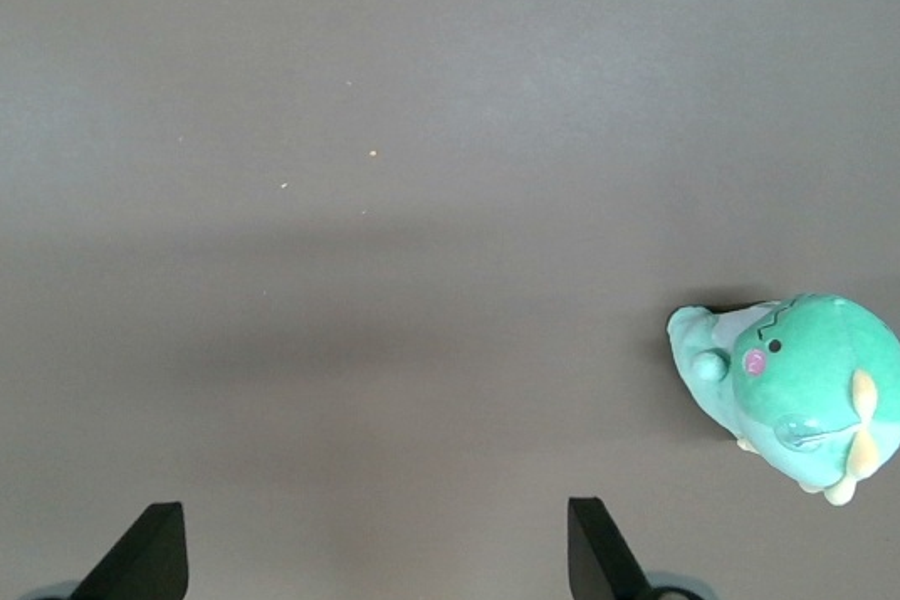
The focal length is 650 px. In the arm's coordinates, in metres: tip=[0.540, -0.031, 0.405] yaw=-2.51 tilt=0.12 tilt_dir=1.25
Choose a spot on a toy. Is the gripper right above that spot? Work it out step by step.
Toy: at (806, 373)
Where the gripper would land: (449, 256)
Offset right in the picture ≈ 0.225 m
Offset up in the picture ≈ -0.047 m
Picture right, in the arm's axes = (cos(yaw), sin(yaw)) = (cos(-2.51), sin(-2.51)) = (-0.807, -0.590)
Picture up, in the arm's axes = (-sin(yaw), cos(yaw)) = (0.590, -0.807)
Move = offset right × picture right + offset up × picture up = 0.225 × (-0.807, -0.590) + (-0.047) × (0.590, -0.807) = (-0.209, -0.095) m
Target = tip + move = (0.540, -0.031) + (-0.209, -0.095) = (0.331, -0.126) m
Distance to move = √((-0.209)² + (-0.095)²) = 0.230 m
Lined up (within 0.02 m)? 0.230 ≥ 0.02, so no
